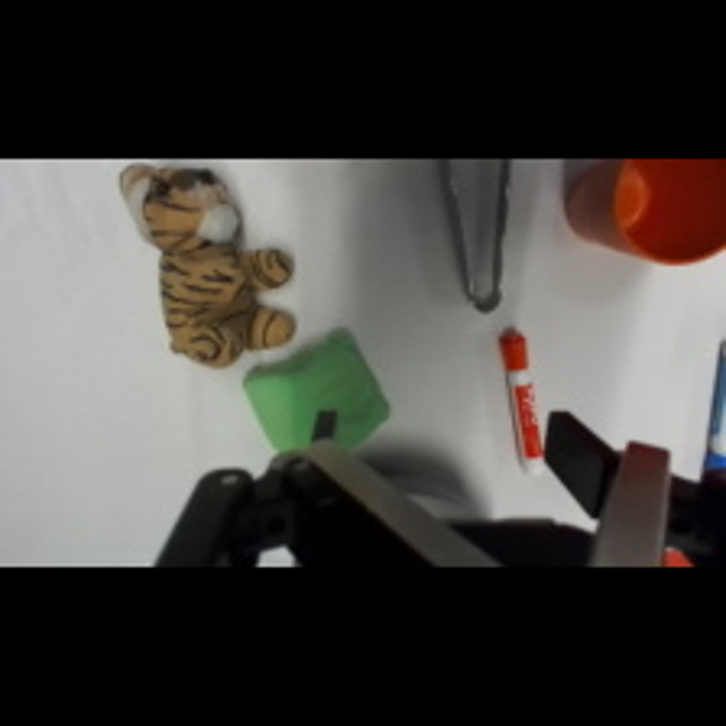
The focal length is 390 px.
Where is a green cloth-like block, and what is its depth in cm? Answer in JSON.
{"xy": [290, 397], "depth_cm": 29.1}
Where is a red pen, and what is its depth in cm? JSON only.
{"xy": [513, 345], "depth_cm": 30.9}
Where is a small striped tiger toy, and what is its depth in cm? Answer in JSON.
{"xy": [212, 312], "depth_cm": 26.6}
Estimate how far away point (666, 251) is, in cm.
23.9
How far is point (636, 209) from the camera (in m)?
0.280
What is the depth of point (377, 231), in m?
0.297
